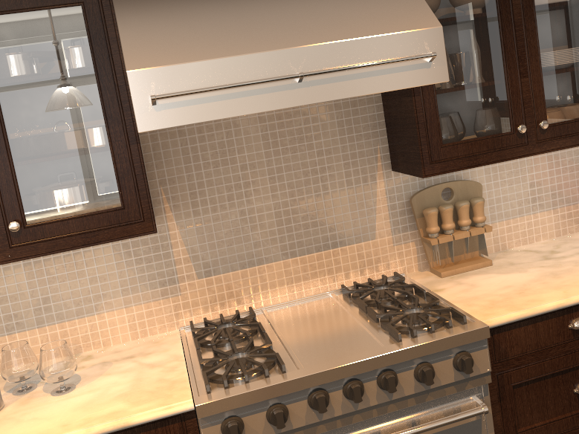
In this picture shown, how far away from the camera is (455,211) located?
8.57ft

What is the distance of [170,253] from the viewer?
2.45 meters

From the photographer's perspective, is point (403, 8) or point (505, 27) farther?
point (505, 27)

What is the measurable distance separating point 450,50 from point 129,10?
1.10 meters

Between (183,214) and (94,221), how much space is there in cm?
42

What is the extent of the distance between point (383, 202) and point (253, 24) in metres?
1.00

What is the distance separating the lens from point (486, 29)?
2276mm

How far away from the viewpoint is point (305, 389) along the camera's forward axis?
6.29 ft

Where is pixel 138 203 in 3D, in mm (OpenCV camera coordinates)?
(-475, -45, 2098)

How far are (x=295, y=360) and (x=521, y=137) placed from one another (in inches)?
45.6

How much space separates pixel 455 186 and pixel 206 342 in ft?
3.72

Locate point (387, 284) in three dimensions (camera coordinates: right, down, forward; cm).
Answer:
(38, 26, 255)

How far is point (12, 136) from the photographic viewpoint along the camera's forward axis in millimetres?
1989

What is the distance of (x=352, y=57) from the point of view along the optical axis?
187cm

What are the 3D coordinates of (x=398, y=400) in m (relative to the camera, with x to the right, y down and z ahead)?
(0.33, 0.56, 2.02)

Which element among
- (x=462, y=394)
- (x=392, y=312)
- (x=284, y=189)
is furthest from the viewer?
(x=284, y=189)

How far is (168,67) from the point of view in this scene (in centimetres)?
176

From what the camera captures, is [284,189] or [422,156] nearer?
[422,156]

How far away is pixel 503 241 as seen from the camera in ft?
9.03

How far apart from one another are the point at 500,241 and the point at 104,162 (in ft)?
5.40

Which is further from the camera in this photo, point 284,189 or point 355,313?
point 284,189

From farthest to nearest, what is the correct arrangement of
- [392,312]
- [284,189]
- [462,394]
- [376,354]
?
[284,189], [392,312], [462,394], [376,354]

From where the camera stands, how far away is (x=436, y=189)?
2578mm
